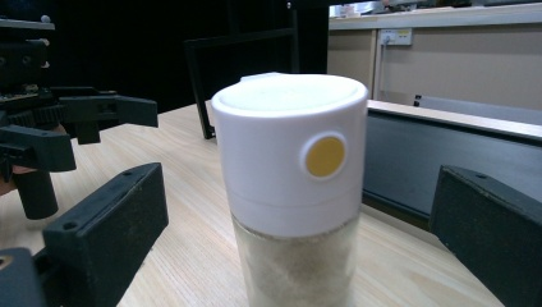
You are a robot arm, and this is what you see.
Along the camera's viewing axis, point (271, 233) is 108 mm out.
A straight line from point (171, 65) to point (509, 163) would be 1303 mm long.
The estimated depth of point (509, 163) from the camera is 287 mm.
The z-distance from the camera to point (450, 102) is 1386 mm.
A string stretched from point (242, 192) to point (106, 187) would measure 45 mm.
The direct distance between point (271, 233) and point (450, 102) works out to 1595 mm.
